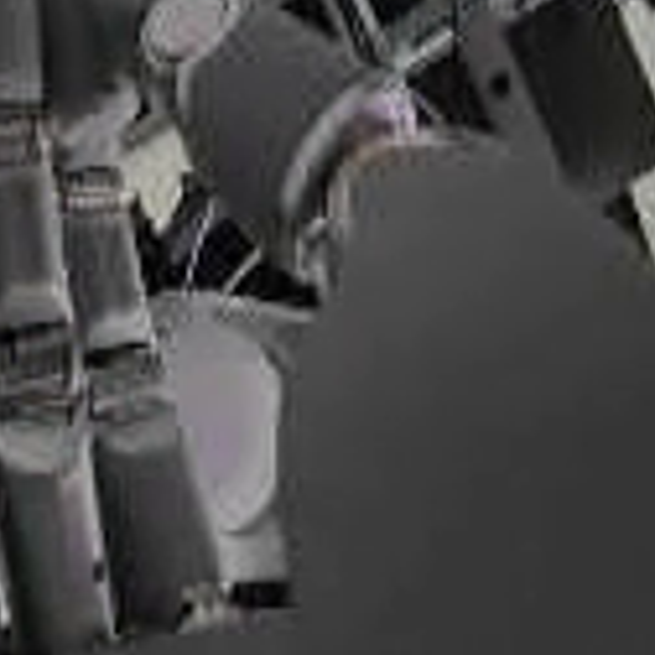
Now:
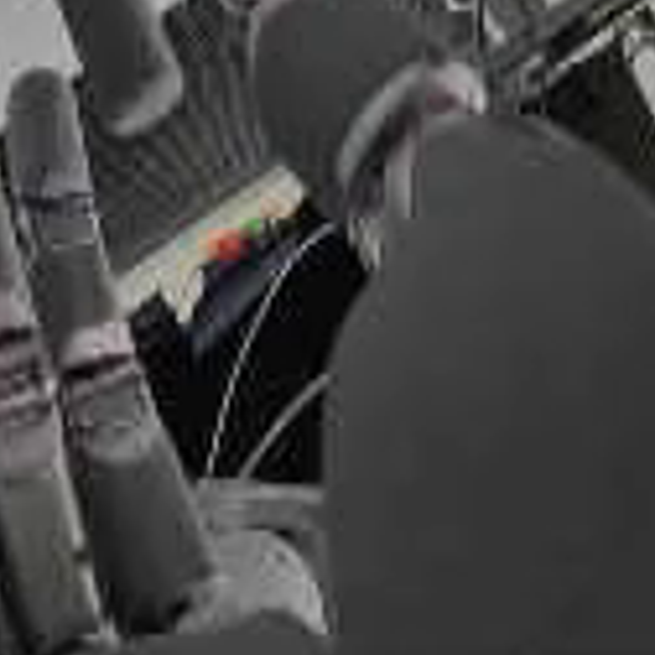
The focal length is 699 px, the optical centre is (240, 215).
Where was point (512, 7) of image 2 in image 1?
out of view
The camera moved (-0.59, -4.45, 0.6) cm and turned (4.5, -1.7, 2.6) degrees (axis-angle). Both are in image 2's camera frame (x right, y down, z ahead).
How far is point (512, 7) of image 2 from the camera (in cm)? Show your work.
In image 1: out of view, so can't triangulate
Depth by eye ≈ 109.4 cm
